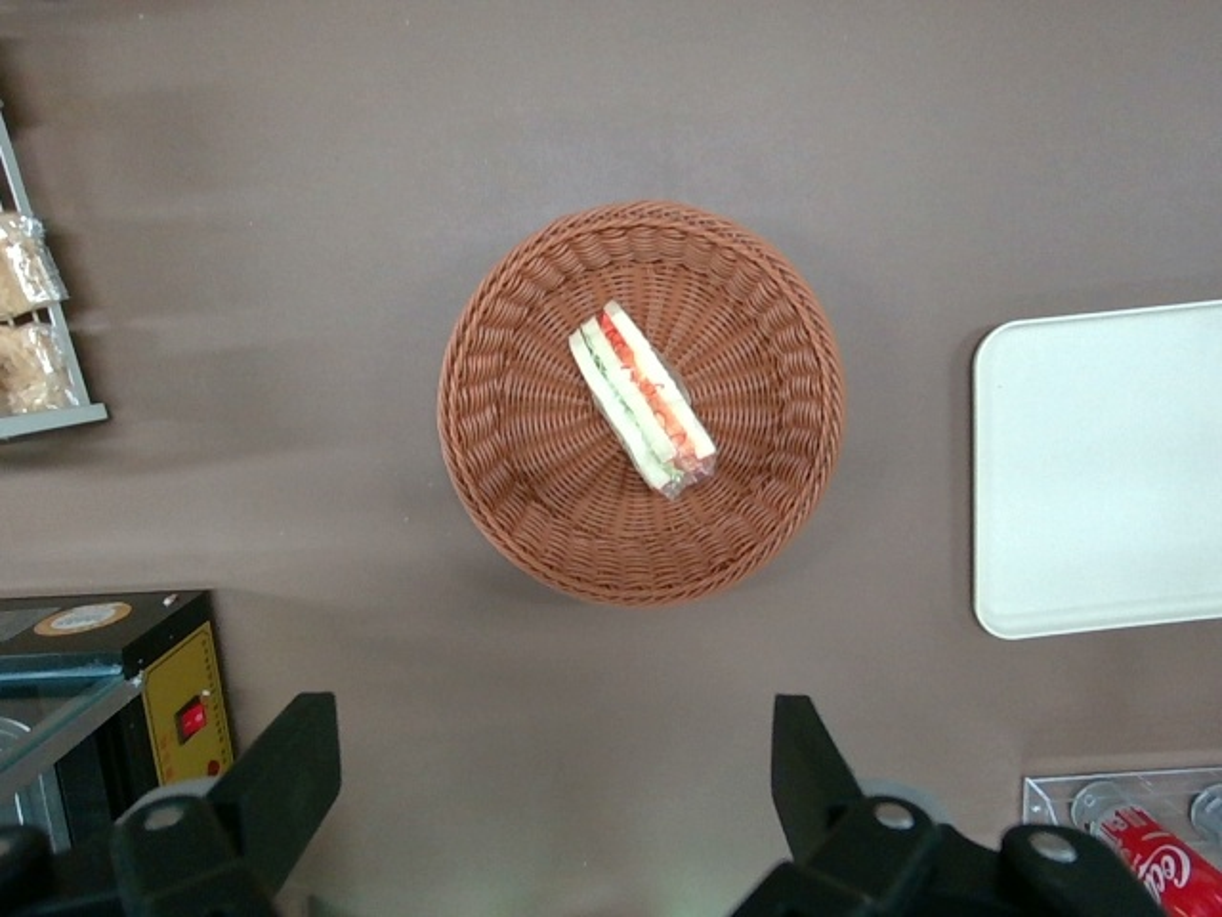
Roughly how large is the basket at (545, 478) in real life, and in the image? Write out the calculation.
True span ≈ 29.1 cm
Opposite edges: (440, 403), (842, 403)
Apparent span = 842 - 440 = 402 px
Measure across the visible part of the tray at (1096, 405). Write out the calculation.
True span ≈ 26.6 cm
Opposite edges: (1097, 314), (1097, 629)
Apparent span = 629 - 314 = 315 px
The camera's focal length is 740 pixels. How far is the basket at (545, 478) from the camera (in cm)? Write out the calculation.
Distance = focal length · true span / apparent span = 740 · 29.1 / 402 = 53.6 cm
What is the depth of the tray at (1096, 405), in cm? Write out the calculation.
Distance = focal length · true span / apparent span = 740 · 26.6 / 315 = 62.5 cm
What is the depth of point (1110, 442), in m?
0.599
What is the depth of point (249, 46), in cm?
53.5
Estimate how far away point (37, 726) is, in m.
0.454
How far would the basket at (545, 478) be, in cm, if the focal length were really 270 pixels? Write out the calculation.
Distance = focal length · true span / apparent span = 270 · 29.1 / 402 = 19.5 cm
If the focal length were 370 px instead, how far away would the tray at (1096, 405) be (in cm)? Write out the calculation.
Distance = focal length · true span / apparent span = 370 · 26.6 / 315 = 31.2 cm
